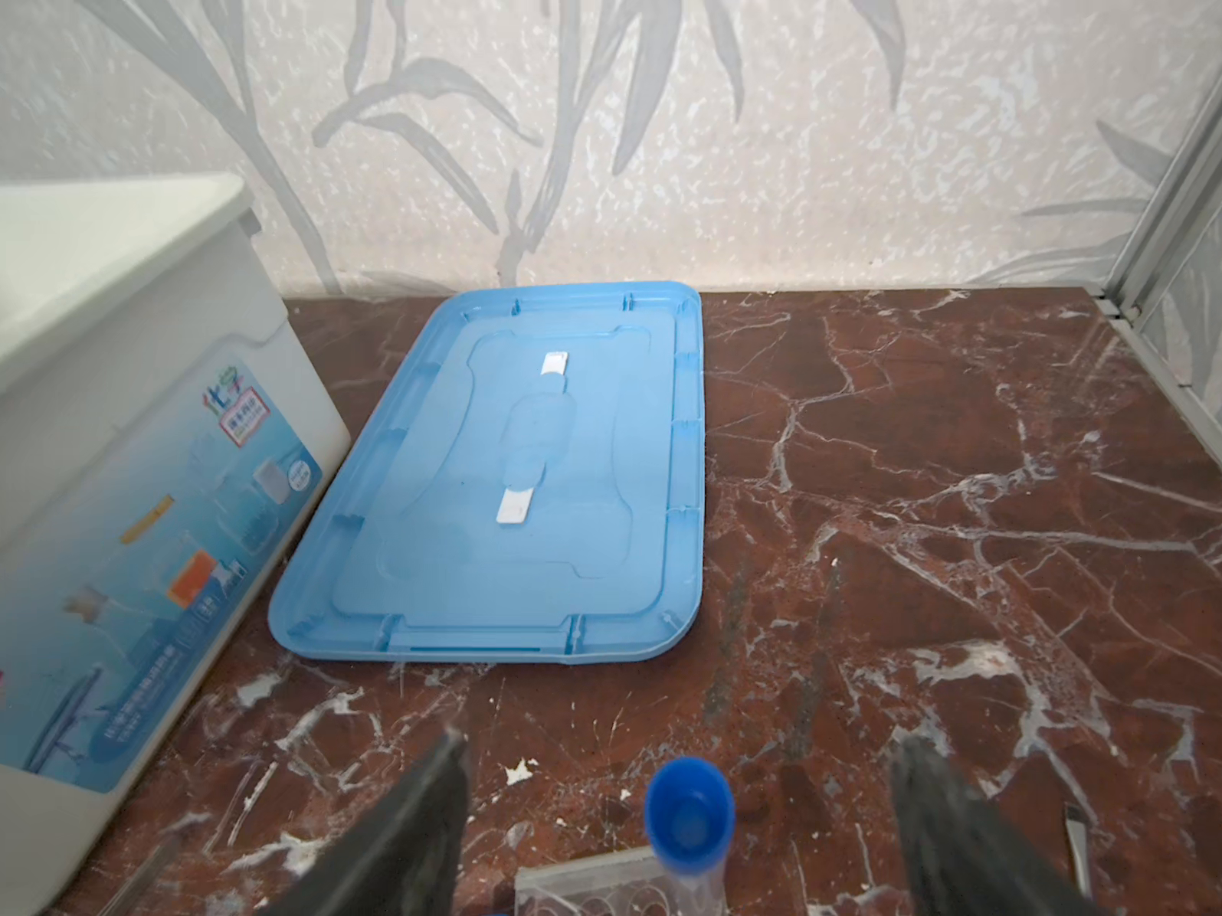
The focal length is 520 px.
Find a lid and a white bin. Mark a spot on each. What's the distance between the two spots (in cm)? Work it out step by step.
Lid: at (506, 534), depth ~ 32.7 cm
White bin: at (153, 438), depth ~ 24.4 cm
Difference across the image ~ 14.9 cm
Depth difference = 32.7 - 24.4 = 8.3 cm
Total distance = sqrt(difference across the image**2 + depth difference**2) = sqrt(14.9**2 + 8.3**2) = 17.1 cm
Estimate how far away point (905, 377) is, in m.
0.402
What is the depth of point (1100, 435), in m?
0.351
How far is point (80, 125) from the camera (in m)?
0.488
